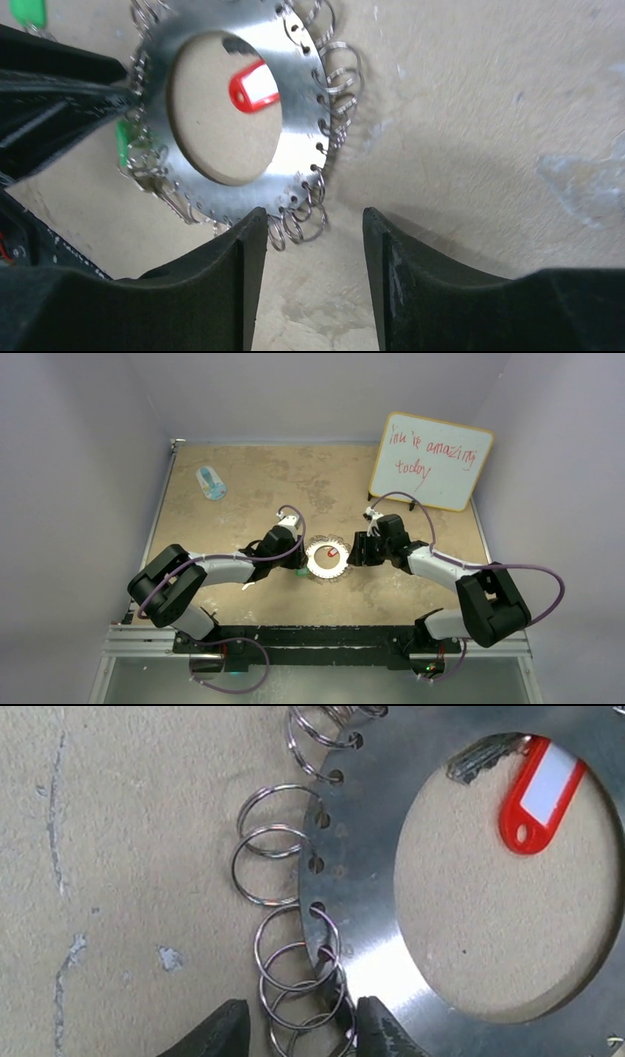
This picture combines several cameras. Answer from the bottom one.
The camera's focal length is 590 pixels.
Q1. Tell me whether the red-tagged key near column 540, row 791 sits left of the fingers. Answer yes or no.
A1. no

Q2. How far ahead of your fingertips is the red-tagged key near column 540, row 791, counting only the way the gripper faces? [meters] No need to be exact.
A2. 0.06

